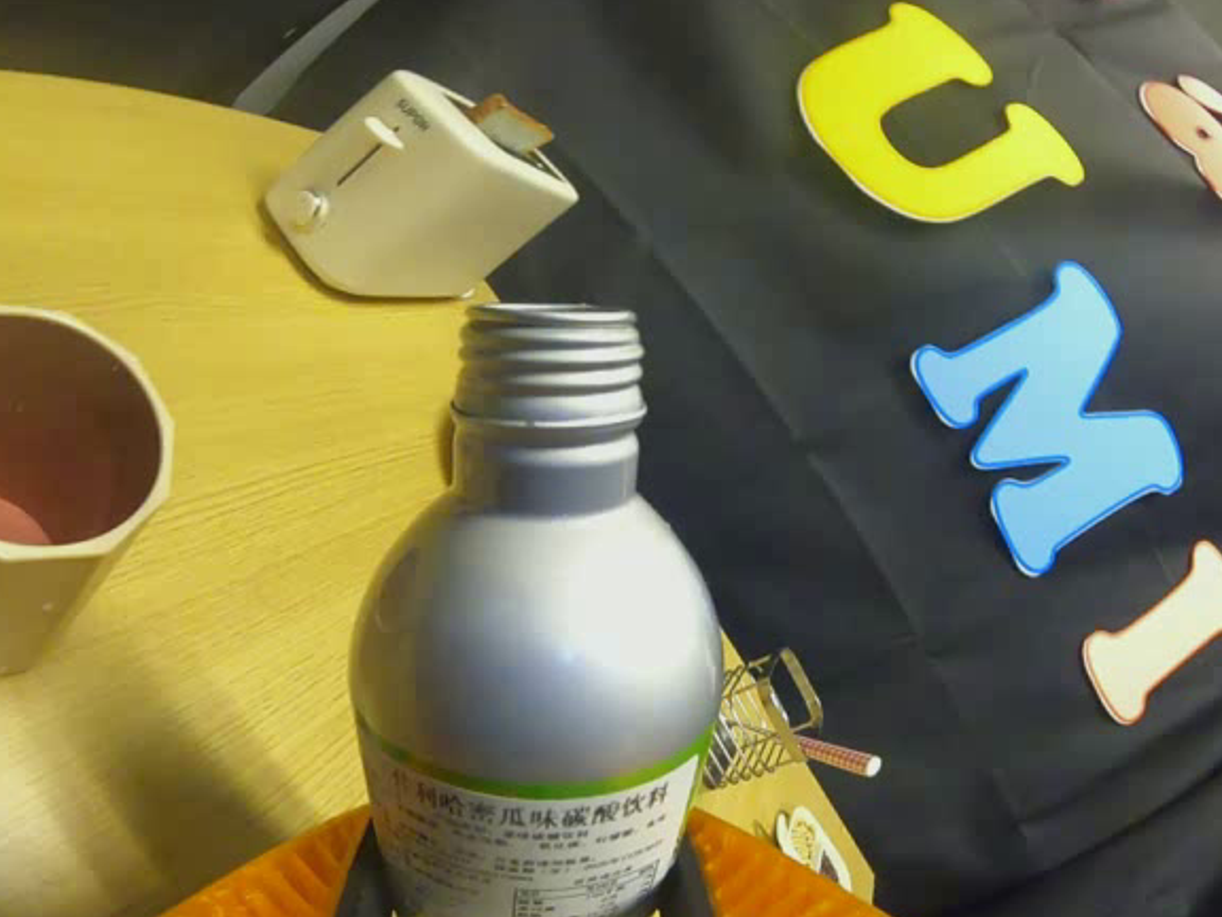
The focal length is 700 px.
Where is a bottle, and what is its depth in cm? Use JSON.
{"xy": [542, 644], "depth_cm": 8.7}
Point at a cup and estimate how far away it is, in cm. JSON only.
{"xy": [3, 468], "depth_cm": 19.3}
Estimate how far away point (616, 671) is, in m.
0.09
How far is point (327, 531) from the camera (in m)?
0.34
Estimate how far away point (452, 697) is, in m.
0.09
